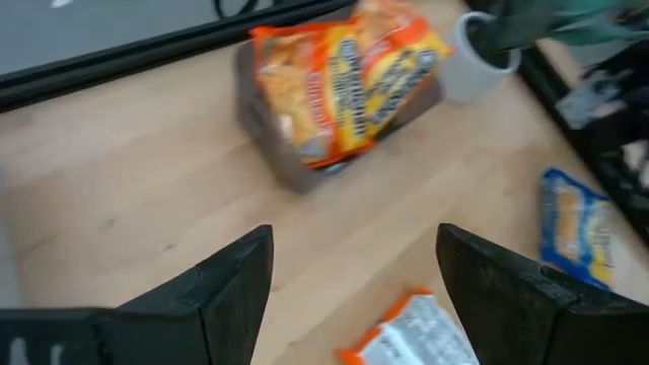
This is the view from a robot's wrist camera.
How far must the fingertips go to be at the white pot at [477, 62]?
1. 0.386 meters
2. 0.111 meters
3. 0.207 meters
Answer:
1
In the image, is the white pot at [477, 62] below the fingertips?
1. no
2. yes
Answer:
1
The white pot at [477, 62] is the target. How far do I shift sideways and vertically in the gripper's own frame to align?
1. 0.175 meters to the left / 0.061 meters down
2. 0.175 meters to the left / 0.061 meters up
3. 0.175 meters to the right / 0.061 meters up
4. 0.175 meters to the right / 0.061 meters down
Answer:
3
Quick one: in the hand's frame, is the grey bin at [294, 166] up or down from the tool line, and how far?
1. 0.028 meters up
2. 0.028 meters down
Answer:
2
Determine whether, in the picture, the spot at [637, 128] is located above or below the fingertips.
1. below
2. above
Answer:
2
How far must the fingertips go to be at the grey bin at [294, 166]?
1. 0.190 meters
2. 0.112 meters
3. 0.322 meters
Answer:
1
